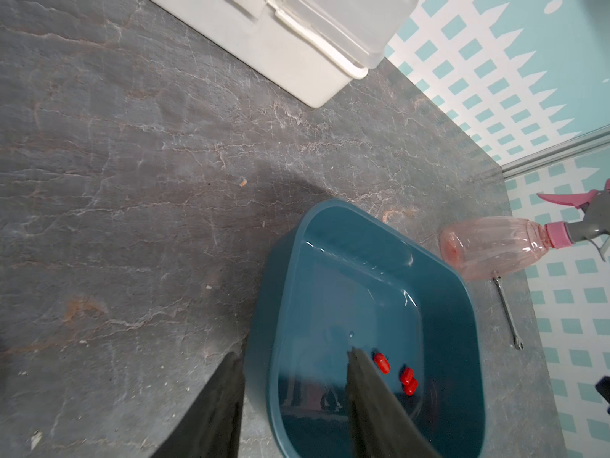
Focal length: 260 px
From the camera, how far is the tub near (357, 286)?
11 inches.
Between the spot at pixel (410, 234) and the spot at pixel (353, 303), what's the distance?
6 inches.
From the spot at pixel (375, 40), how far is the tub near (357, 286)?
9 inches.
